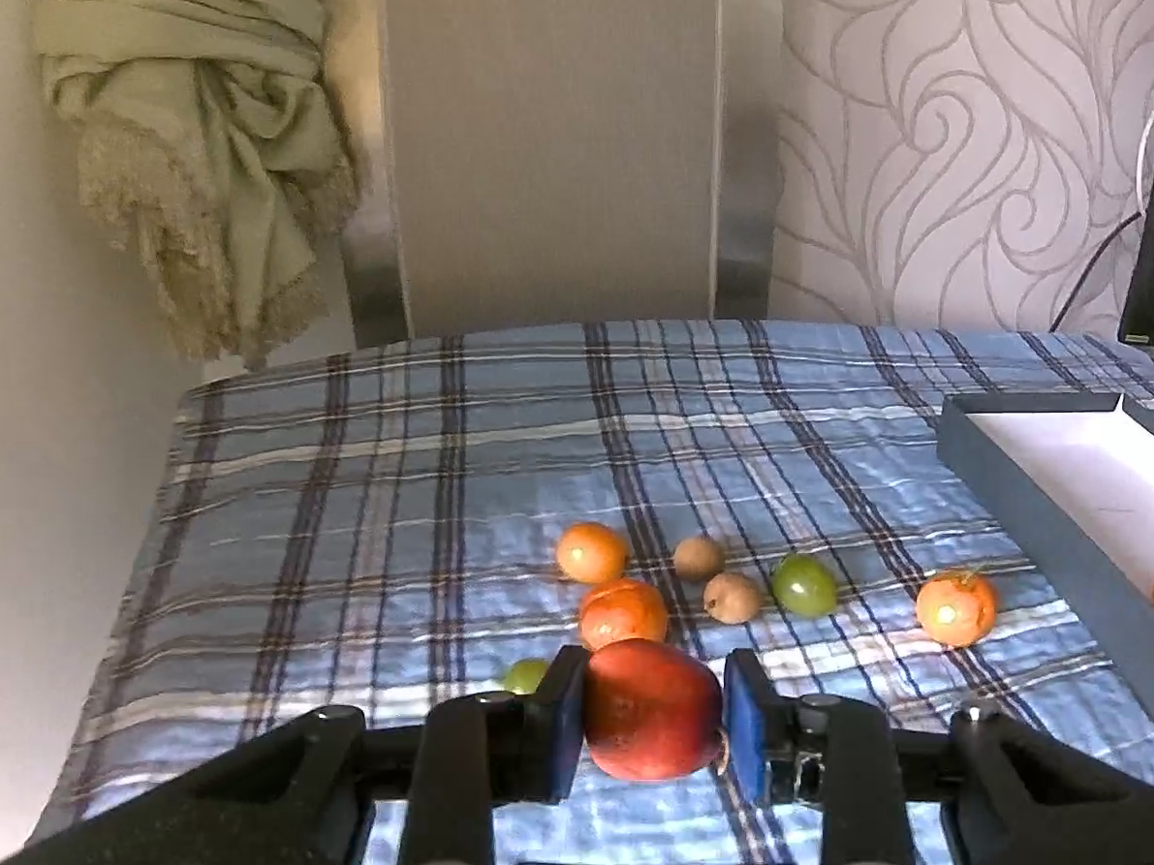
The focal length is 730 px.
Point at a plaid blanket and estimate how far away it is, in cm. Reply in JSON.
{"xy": [356, 529], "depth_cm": 39.0}
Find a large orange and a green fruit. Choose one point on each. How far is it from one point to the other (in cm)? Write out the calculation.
Large orange: at (624, 607), depth ≈ 30.5 cm
Green fruit: at (802, 585), depth ≈ 33.3 cm
Offset in the image plane ≈ 8.2 cm
Depth offset = 33.3 − 30.5 = 2.8 cm
Total distance = √(offset in the image plane² + depth offset²) = √(8.2² + 2.8²) = 8.7 cm
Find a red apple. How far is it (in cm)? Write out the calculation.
Pixel: (651, 703)
Edges: (652, 641), (652, 780)
Apparent span = 780 − 641 = 139 px
Physical span ≈ 2.7 cm
Distance = focal length × physical span / apparent span = 730 × 2.7 / 139 = 14.2 cm
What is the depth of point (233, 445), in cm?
45.8
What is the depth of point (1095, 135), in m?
0.66
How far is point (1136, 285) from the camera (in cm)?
69.4
